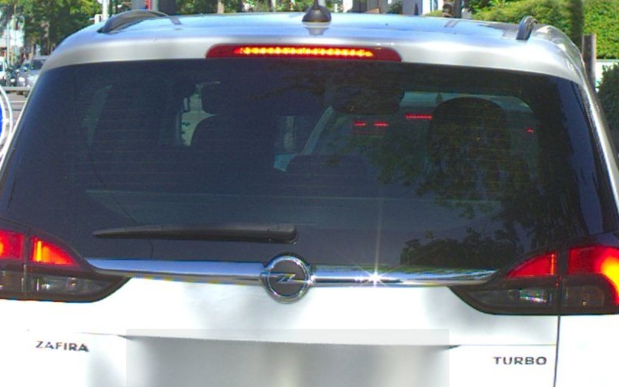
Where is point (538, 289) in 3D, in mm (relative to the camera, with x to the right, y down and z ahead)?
(512, 213, 5877)

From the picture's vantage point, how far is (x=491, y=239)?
5.82 meters

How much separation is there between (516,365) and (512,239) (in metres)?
0.28

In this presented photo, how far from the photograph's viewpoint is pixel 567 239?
584cm

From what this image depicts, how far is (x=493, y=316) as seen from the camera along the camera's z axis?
19.1ft

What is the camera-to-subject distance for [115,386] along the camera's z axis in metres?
5.90

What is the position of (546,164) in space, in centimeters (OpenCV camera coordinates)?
(54, -6, 594)

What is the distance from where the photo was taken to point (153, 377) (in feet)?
19.4

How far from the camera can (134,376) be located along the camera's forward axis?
19.4 ft

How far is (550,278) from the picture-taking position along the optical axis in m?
5.76

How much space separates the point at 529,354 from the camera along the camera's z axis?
5841 mm

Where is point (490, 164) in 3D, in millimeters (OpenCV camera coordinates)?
(407, -65, 5884)

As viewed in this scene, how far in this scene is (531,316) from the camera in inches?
228
